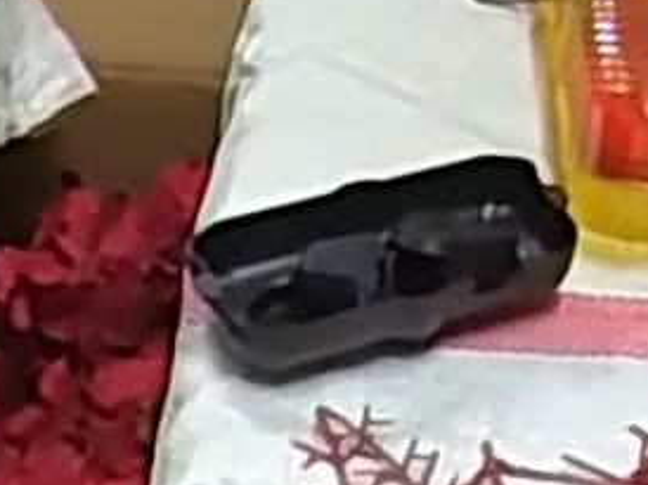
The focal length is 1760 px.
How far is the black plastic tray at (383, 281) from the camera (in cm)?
51.4
